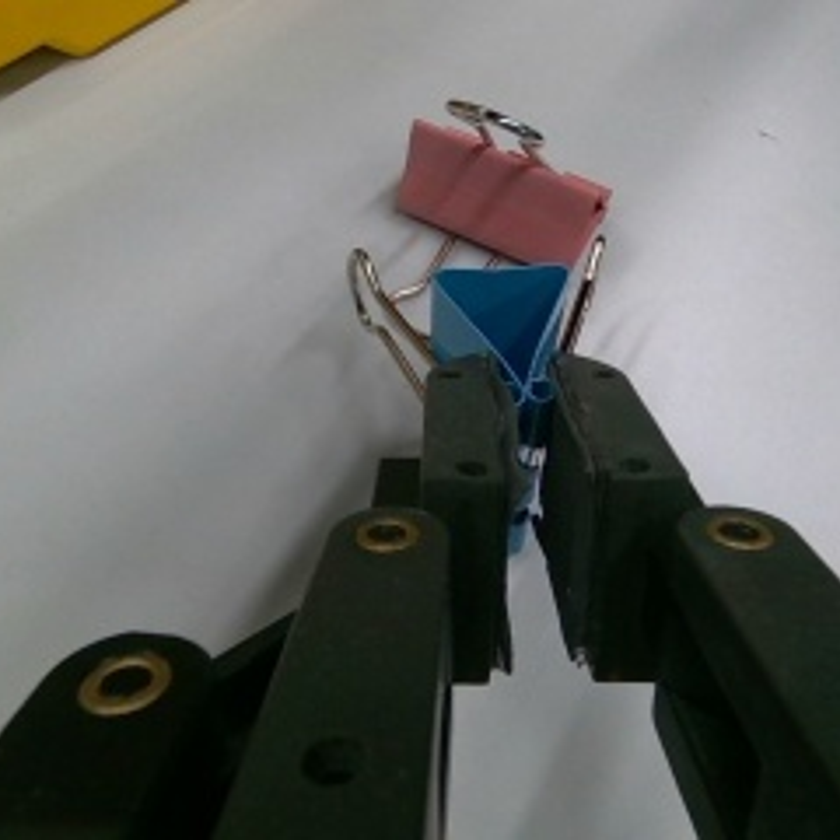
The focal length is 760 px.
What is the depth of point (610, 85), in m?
0.205
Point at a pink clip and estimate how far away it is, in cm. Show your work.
Location: (481, 190)
Edge pixels: (411, 145), (596, 227)
Size in pixels = √((596 - 411)² + (227 - 145)²) = 202 px
Actual size ≈ 4.3 cm
Distance from the camera = focal length · actual size / size in pixels = 760 · 4.3 / 202 = 16.2 cm
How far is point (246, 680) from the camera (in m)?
0.067
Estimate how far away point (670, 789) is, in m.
0.116
